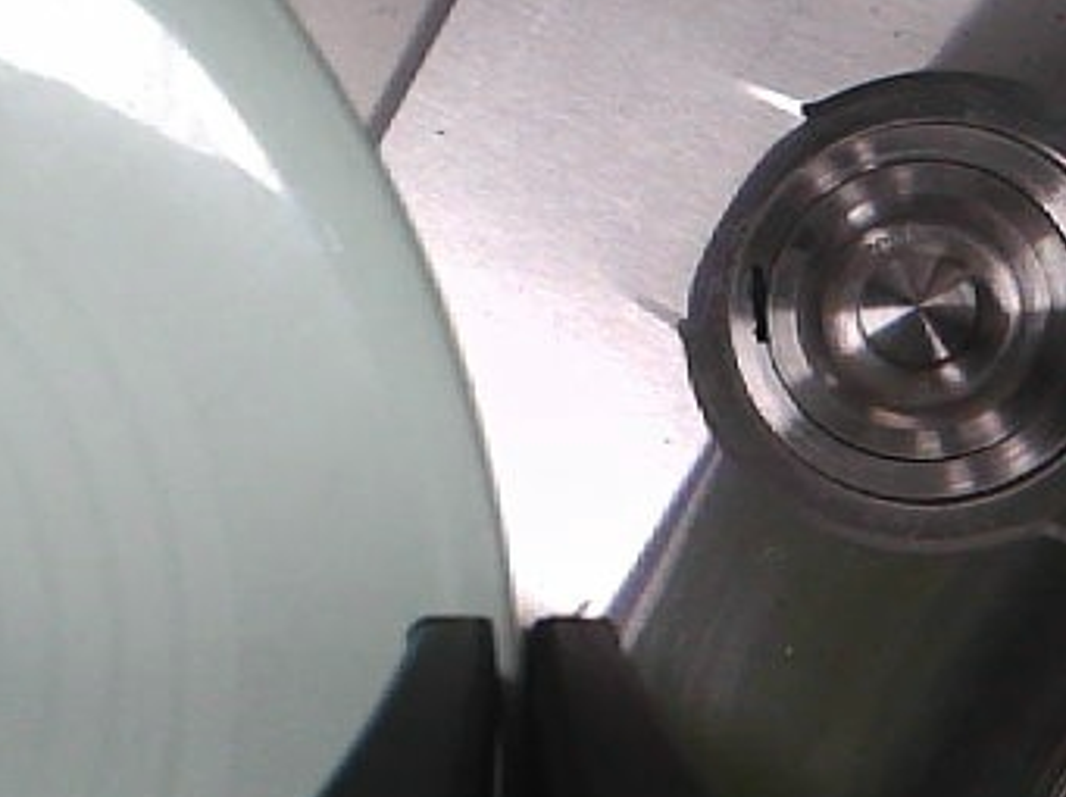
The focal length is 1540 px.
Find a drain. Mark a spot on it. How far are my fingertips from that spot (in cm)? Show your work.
Where the fingertips would meet: pixel (519, 725), depth ~ 12.0 cm
Drain: pixel (933, 282), depth ~ 45.0 cm
Ahead = object depth - fingertip depth = 45.0 - 12.0 = 33.0 cm
Right of the fingertips ~ 12.0 cm
Down from the fingertips ~ -4.7 cm
Distance = sqrt(ahead**2 + right**2 + down**2) = sqrt(33.0**2 + 12.0**2 + (-4.7)**2) = 35.4 cm
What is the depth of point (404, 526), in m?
0.13
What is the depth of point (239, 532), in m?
0.14
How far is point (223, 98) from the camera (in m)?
0.14
